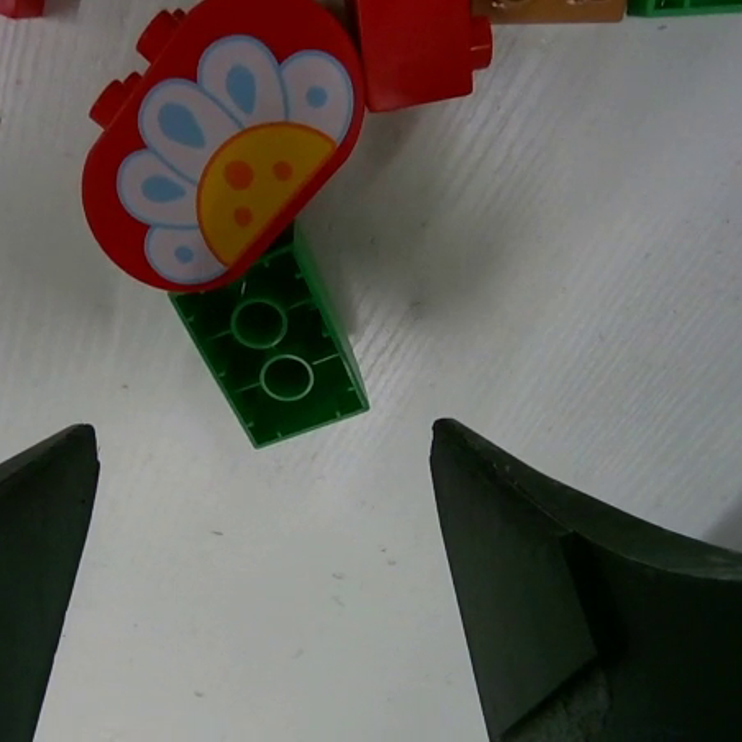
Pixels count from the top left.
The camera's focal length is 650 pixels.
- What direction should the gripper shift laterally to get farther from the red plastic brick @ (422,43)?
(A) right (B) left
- B
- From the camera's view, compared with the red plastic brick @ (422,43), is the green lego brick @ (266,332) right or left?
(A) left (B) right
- A
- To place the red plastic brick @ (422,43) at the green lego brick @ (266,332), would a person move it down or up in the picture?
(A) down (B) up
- A
